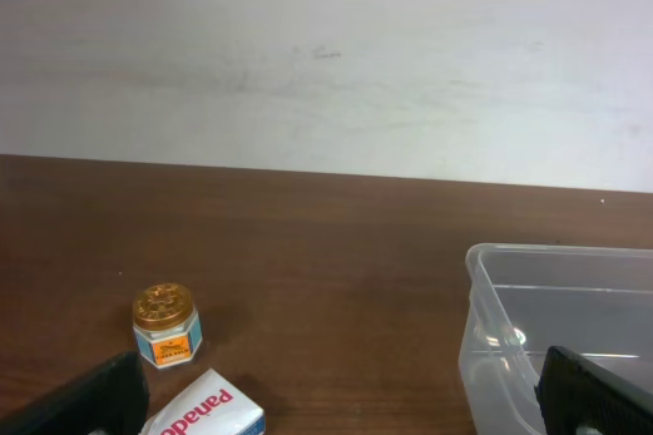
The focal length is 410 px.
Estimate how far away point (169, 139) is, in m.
0.609
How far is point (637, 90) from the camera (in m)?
0.568
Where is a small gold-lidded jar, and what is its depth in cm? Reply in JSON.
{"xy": [166, 314], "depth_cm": 27.3}
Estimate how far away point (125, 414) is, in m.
0.086
